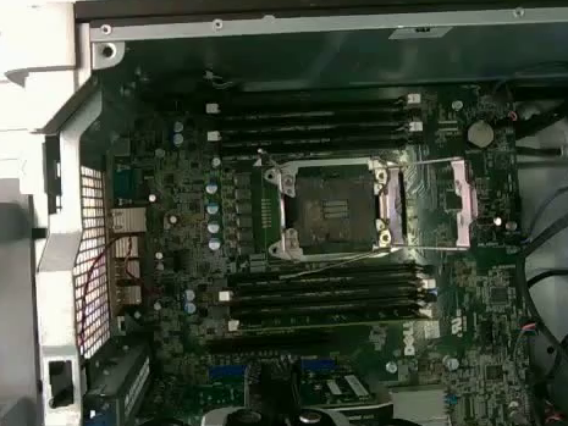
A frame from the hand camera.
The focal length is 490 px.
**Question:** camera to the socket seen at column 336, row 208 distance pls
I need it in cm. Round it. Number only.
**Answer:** 37

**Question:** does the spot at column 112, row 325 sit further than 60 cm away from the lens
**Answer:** No.

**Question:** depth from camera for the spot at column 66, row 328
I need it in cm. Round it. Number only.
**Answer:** 20

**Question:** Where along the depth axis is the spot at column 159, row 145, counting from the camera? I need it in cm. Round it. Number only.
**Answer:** 36

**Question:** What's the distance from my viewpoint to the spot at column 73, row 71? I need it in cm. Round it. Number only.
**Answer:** 21

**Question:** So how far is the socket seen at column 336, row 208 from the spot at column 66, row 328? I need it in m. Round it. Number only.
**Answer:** 0.22

